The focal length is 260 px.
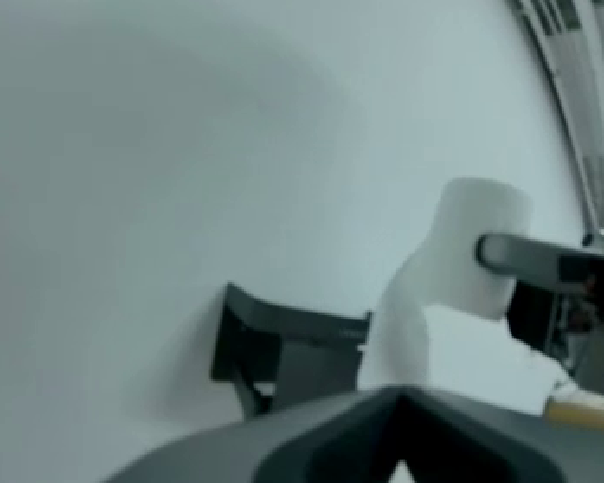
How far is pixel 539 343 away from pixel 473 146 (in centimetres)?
47.1

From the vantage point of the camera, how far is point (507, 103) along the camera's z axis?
1.934 feet

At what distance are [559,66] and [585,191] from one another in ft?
4.760

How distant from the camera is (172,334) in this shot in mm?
226

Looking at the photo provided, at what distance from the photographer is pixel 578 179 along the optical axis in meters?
1.479

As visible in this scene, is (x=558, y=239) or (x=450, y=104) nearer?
(x=450, y=104)

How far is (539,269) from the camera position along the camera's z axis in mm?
116

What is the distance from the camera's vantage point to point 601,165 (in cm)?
118.3

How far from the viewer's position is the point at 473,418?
0.057 metres

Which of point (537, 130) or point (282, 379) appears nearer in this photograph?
point (282, 379)

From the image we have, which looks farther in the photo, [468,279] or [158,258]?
[158,258]

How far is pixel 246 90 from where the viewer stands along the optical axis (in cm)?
25.5

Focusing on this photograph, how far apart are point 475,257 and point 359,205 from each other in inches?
7.35

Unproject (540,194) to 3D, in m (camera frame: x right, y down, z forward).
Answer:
(0.944, -0.217, 0.757)

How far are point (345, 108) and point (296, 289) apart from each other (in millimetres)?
226

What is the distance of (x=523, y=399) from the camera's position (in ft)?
2.362

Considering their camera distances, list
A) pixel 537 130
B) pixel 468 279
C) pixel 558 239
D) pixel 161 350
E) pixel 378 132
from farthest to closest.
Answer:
pixel 558 239, pixel 537 130, pixel 378 132, pixel 161 350, pixel 468 279

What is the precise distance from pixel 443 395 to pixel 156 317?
0.742 ft

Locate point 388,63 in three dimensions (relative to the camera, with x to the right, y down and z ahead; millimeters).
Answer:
(112, -277, 345)

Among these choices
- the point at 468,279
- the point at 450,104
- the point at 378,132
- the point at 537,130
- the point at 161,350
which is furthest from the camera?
the point at 537,130

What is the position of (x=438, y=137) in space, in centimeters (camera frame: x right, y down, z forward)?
(22.9, -19.1, 40.1)

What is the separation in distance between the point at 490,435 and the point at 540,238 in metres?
1.139

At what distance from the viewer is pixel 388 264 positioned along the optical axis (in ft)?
1.127
